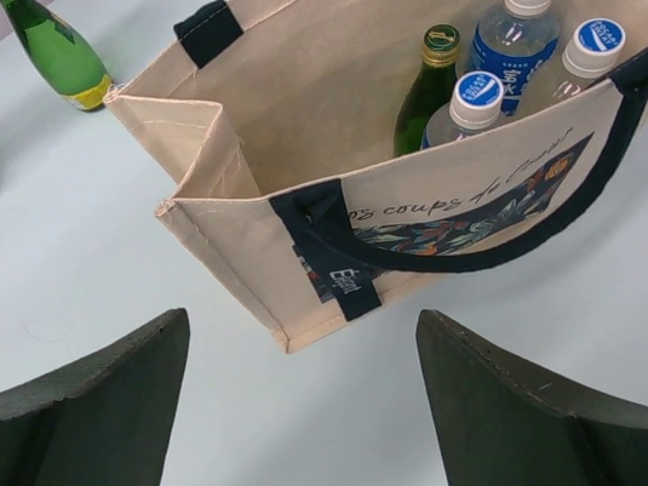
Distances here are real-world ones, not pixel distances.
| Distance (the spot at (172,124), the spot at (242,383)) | 0.26 metres |
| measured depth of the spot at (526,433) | 0.08 metres |
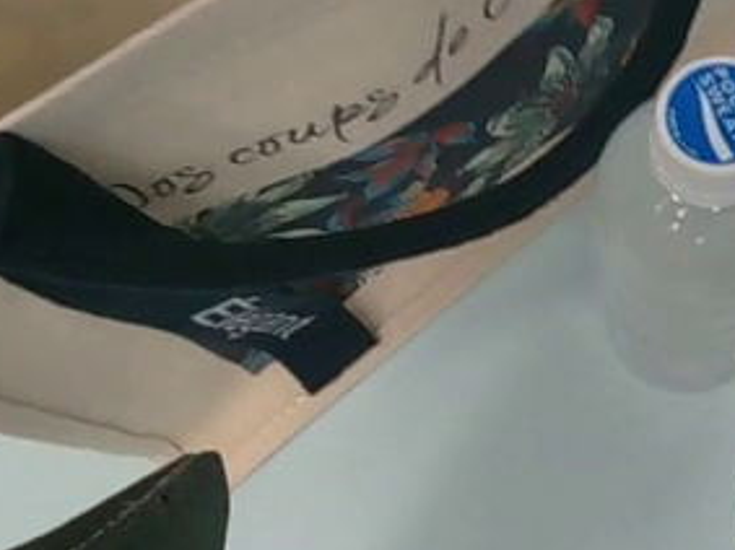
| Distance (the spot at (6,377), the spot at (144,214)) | 0.09 metres |
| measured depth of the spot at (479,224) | 0.30 metres |
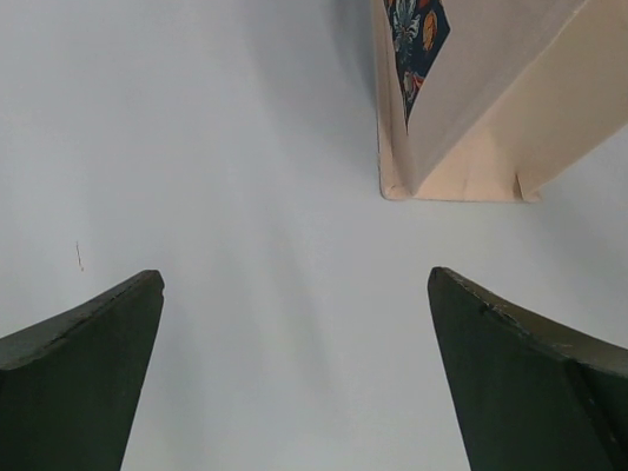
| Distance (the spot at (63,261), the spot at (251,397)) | 0.18 metres |
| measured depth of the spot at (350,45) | 0.46 metres |
